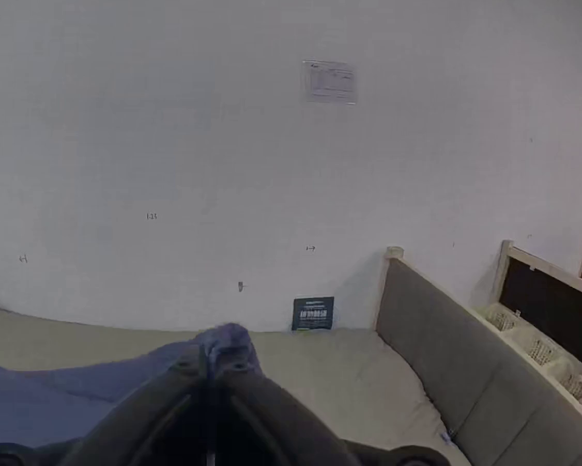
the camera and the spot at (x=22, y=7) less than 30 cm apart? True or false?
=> False.
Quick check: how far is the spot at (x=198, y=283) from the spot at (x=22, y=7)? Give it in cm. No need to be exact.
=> 148 cm.
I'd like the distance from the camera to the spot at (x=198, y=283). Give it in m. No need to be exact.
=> 1.09 m.
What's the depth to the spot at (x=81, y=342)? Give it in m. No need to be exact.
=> 0.87 m.
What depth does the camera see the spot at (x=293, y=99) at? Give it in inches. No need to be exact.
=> 40 in.
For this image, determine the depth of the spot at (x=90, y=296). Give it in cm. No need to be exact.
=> 100 cm.
